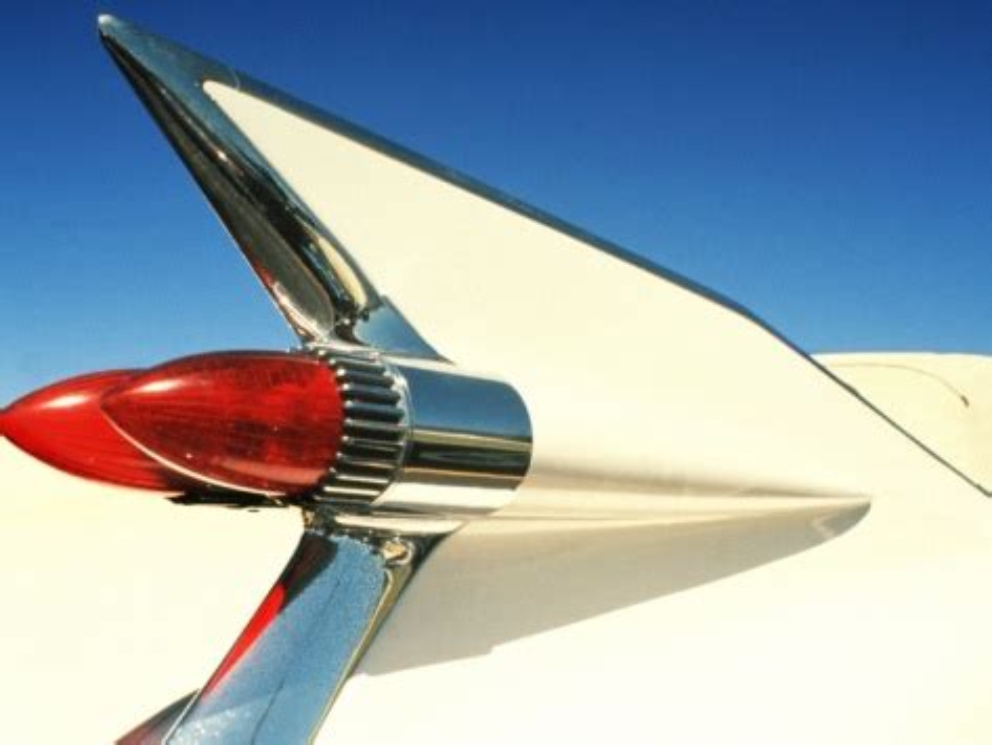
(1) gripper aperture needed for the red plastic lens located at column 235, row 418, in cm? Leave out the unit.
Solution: 6.9
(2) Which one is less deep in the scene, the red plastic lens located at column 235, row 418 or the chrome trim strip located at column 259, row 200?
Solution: red plastic lens
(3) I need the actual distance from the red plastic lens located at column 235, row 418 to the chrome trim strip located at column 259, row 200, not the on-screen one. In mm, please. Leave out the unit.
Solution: 189
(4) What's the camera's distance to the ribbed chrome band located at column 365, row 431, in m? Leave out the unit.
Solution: 0.624
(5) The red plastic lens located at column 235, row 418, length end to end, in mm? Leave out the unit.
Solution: 123
